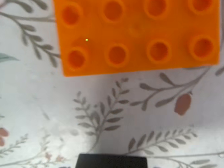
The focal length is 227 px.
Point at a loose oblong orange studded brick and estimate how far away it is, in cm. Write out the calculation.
Pixel: (137, 28)
Endpoints: (57, 38), (219, 20)
Size in pixels = √((219 − 57)² + (38 − 20)²) = 163 px
Real size ≈ 6.2 cm
Depth = focal length × real size / size in pixels = 227 × 6.2 / 163 = 8.6 cm
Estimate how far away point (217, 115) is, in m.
0.117
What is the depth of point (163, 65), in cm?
9.1
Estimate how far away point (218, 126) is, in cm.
11.8
